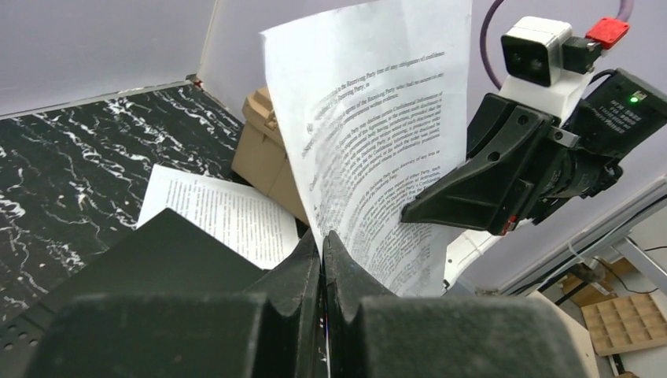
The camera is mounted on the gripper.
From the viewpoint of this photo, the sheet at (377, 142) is 206mm away.
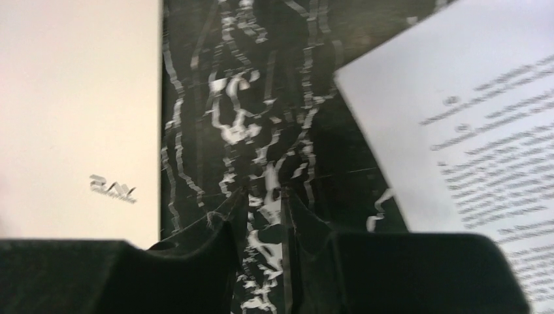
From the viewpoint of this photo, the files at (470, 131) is 127mm away.
